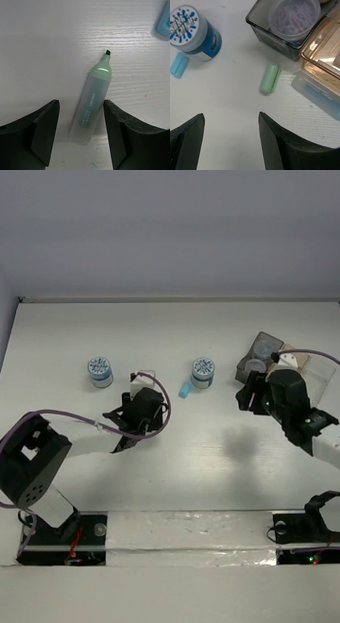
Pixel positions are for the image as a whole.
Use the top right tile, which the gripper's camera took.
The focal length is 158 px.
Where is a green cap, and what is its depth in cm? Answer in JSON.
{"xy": [270, 78], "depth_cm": 22.4}
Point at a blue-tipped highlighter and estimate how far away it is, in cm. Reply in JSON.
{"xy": [325, 99], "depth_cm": 20.5}
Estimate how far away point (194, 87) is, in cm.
28.6
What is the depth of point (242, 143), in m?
0.248
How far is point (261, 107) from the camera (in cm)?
24.3
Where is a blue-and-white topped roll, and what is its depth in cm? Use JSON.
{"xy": [188, 25], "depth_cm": 21.7}
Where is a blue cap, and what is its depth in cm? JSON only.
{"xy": [178, 65], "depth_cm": 28.3}
